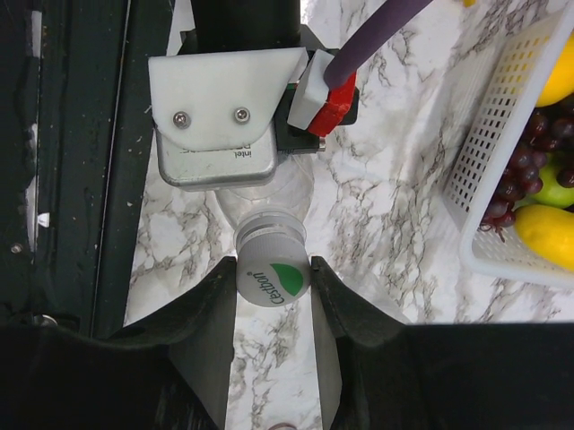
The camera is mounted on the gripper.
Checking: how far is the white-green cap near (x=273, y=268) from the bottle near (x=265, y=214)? The distance is about 2.6 cm.
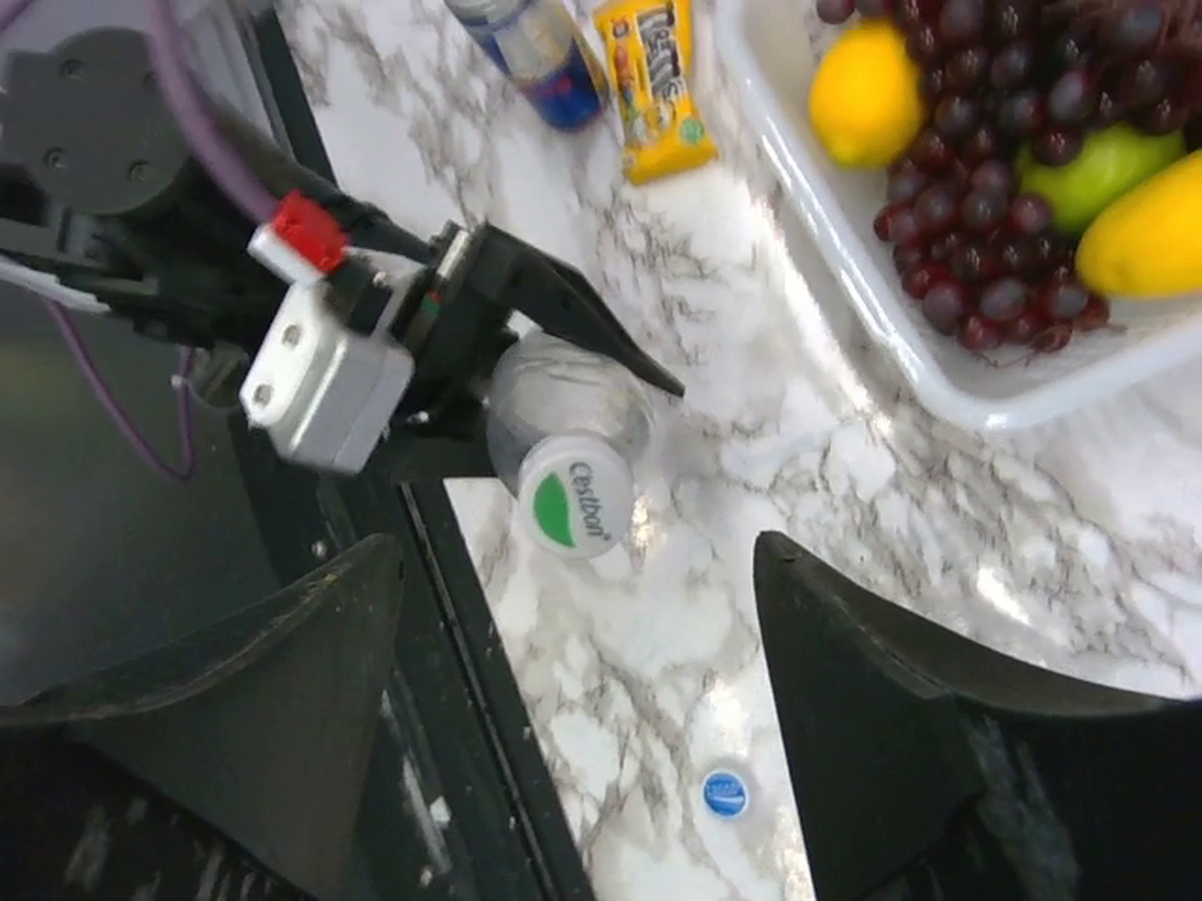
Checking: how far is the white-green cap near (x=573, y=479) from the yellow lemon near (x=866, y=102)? The distance is about 29.2 cm.
